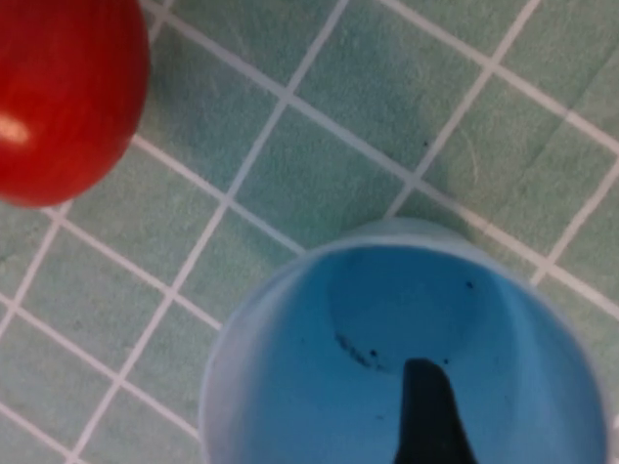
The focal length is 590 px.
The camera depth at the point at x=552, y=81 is 206 millimetres.
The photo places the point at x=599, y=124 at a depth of 206 millimetres.
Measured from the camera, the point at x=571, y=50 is 204 millimetres away.
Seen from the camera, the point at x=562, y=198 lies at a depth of 211 millimetres.
